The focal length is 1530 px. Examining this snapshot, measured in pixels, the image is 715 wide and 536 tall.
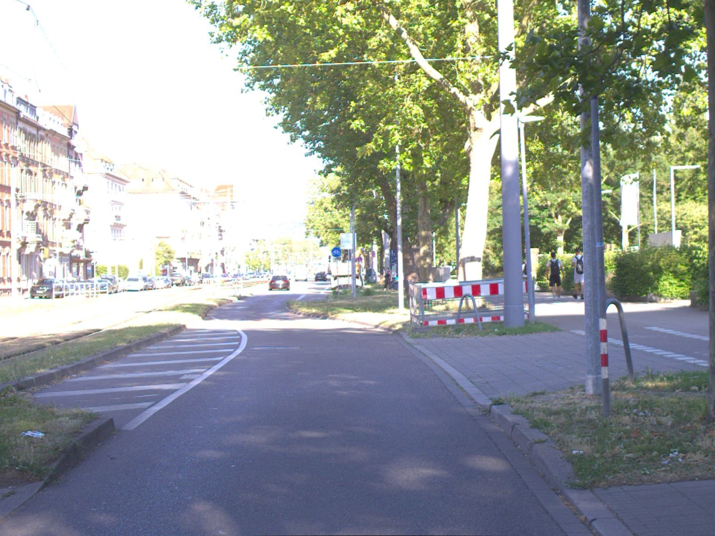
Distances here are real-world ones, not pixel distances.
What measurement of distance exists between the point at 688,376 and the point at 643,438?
6299mm

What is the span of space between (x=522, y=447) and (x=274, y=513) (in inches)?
133

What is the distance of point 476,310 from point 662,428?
24792 mm

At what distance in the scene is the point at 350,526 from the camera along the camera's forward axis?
8479 mm

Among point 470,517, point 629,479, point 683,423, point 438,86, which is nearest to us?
point 470,517

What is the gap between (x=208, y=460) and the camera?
436 inches

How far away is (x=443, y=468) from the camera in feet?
35.3

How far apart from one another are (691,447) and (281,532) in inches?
143

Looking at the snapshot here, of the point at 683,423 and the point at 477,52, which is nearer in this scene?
the point at 683,423

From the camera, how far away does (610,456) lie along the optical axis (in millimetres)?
10498

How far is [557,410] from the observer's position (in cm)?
1385

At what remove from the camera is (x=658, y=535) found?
315 inches

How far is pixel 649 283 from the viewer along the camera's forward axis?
1912 inches

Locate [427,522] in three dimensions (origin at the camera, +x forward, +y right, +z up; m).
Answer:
(8.56, 0.39, -1.42)

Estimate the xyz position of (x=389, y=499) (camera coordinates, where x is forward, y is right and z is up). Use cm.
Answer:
(936, 20, -141)

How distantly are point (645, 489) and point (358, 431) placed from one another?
3.80 meters

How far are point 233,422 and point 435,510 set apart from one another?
16.0 feet

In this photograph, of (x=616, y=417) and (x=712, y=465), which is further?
(x=616, y=417)

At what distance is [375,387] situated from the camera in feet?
59.4

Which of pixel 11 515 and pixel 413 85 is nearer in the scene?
pixel 11 515

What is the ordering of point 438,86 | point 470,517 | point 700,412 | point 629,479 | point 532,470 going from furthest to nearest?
1. point 438,86
2. point 700,412
3. point 532,470
4. point 629,479
5. point 470,517

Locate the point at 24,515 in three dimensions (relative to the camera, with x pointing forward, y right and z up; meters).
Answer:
(8.86, -1.92, -1.42)

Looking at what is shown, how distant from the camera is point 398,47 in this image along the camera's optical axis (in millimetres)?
43144
